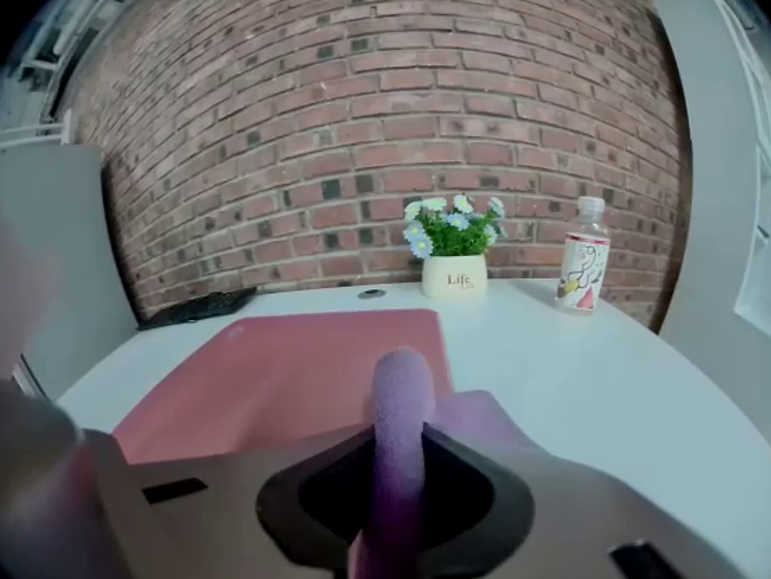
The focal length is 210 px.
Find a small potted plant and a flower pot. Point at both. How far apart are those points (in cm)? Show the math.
Small potted plant: pixel (452, 241), depth ≈ 32.8 cm
Flower pot: pixel (450, 279), depth ≈ 35.5 cm
Difference across the image ≈ 5.8 cm
Depth difference = 35.5 - 32.8 = 2.7 cm
Distance = sqrt(difference across the image^2 + depth difference^2) = sqrt(5.8^2 + 2.7^2) = 6.4 cm
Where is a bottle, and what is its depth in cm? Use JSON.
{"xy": [586, 248], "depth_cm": 23.9}
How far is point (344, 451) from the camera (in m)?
0.075
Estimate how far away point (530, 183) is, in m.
0.397
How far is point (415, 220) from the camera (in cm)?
31.3
